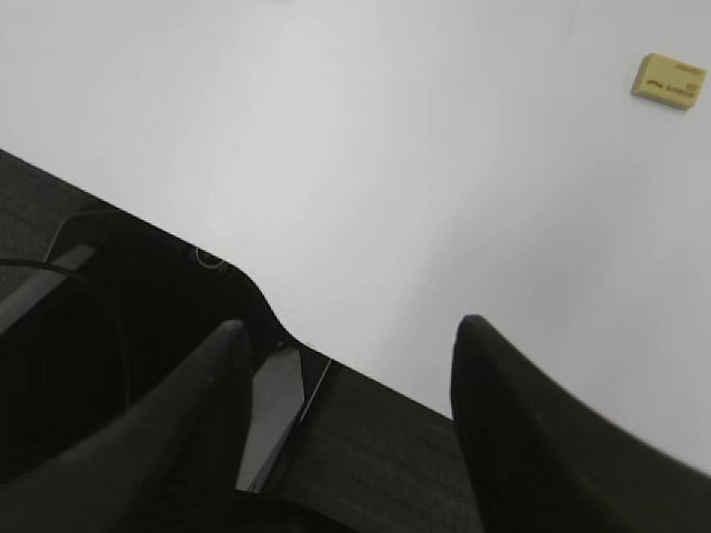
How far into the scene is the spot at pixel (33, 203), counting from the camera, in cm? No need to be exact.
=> 105 centimeters.
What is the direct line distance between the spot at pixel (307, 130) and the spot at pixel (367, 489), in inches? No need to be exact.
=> 37 inches.
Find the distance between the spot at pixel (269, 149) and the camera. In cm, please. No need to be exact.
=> 32 centimeters.
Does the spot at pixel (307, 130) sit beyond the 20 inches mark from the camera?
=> Nope.
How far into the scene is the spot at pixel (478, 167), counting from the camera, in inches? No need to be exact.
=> 13 inches.
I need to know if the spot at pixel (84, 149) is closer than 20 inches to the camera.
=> Yep.
